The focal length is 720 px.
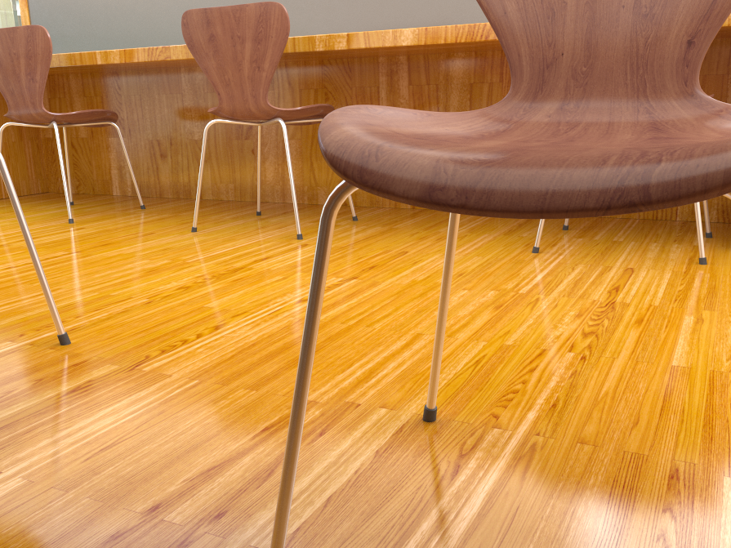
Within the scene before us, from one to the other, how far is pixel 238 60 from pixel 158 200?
120 cm

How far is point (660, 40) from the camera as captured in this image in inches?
26.8

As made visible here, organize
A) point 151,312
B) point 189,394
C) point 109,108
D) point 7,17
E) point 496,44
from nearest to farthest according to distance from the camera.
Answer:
point 189,394 < point 151,312 < point 496,44 < point 109,108 < point 7,17

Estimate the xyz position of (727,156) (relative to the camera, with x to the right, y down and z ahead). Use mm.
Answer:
(214, -70, 423)

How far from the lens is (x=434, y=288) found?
158 cm

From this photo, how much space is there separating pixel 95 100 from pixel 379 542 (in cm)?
313

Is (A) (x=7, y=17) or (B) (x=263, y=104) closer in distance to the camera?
(B) (x=263, y=104)

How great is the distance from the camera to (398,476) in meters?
0.80

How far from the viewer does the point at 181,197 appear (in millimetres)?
3240

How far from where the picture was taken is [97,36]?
10.9 feet

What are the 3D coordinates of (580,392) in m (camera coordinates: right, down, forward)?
(0.30, 0.17, 1.01)

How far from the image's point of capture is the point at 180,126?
3.15 metres

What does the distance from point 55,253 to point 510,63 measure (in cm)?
171

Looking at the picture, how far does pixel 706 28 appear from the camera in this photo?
0.66 metres

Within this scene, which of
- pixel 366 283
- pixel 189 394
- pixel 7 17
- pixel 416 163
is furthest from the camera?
pixel 7 17

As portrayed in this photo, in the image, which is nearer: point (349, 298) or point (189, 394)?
point (189, 394)

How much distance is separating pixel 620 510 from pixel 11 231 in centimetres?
234

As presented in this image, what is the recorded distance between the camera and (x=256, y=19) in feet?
6.88

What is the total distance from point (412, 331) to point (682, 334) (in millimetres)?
465

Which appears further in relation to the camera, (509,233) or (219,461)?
(509,233)

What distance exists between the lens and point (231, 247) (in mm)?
2100

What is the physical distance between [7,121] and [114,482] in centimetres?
308

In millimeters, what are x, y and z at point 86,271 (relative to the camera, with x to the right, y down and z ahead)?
(-709, -6, 1855)
